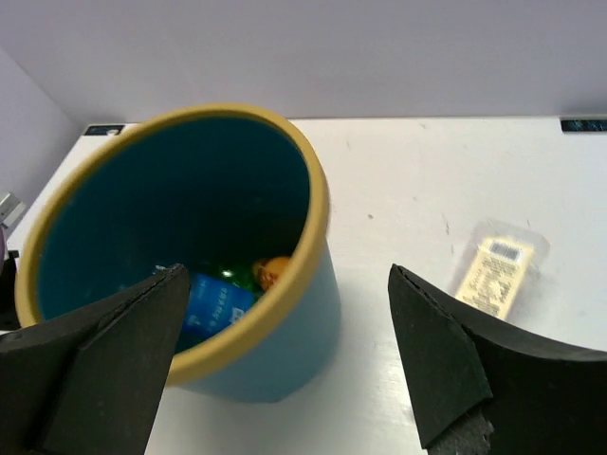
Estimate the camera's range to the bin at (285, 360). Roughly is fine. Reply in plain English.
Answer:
Somewhere near 331 mm.
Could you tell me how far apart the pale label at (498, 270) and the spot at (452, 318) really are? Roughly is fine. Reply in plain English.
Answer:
roughly 349 mm
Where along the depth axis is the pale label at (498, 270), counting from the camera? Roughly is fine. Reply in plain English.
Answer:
Maybe 395 mm.
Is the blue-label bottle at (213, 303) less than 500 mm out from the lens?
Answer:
yes
